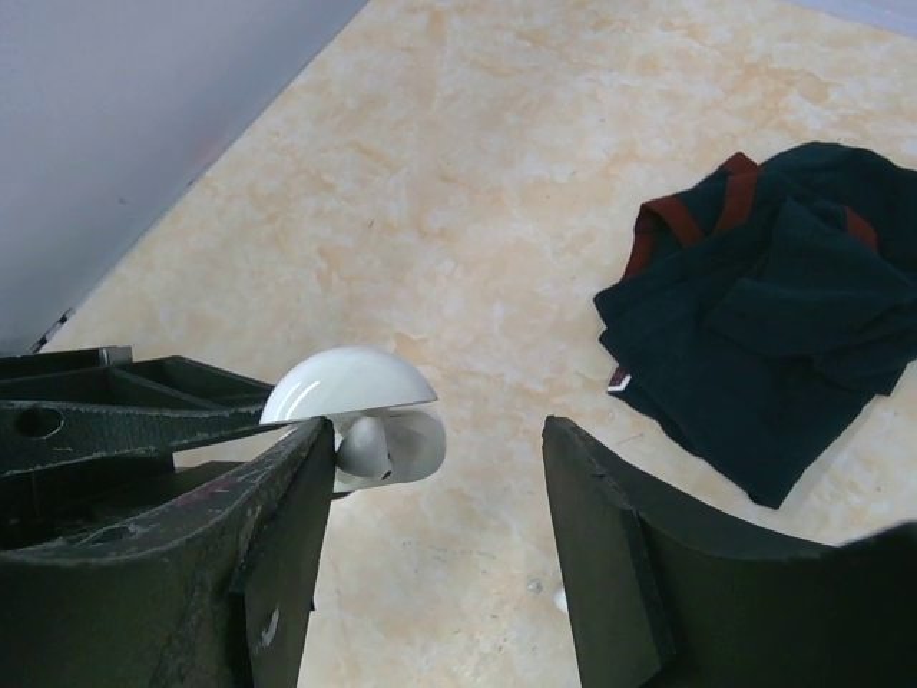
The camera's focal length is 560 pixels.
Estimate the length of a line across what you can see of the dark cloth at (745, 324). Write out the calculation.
Real size ≈ 22.8 cm
Edges: (666, 430), (875, 154)
Apparent size = √((875 − 666)² + (430 − 154)²) = 346 px
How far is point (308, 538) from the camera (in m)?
0.12
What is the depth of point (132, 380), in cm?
17.5
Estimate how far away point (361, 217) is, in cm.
52.4
